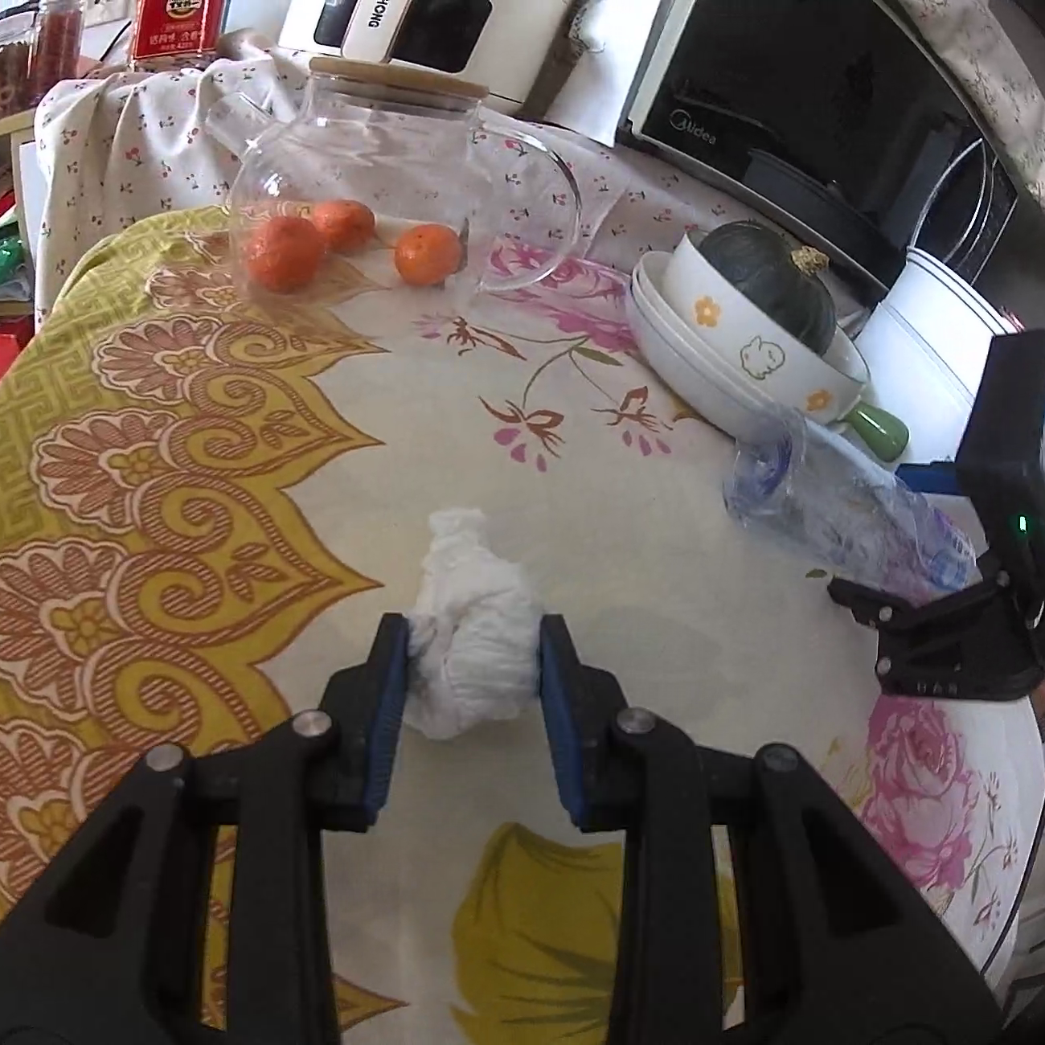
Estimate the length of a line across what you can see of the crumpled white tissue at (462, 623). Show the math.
Real size ≈ 3.0 cm
Edges: (409, 623), (538, 625)
Size in the image = √((538 − 409)² + (625 − 623)²) = 129 px
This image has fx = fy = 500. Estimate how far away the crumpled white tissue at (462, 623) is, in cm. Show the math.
Distance = focal length × real size / size in the image = 500 × 3.0 / 129 = 11.6 cm
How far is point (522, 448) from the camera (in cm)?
19.9
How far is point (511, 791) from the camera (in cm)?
11.5
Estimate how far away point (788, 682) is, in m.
0.162
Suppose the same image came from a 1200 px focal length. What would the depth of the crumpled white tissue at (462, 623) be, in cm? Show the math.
Distance = focal length × real size / size in the image = 1200 × 3.0 / 129 = 27.9 cm
